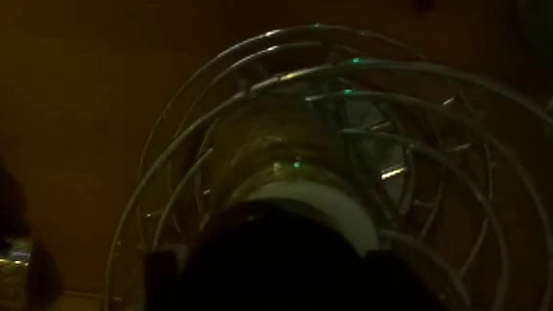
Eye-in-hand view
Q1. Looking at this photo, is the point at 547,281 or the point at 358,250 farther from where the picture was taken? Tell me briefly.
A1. The point at 547,281 is farther.

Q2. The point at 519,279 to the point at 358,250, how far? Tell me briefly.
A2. Somewhere around 11.6 inches.

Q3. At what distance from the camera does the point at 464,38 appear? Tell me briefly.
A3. 15.9 inches.

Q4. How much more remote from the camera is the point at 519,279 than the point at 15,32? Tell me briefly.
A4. 2.5 inches, approximately.

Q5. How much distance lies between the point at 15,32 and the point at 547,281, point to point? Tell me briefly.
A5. 12.9 inches

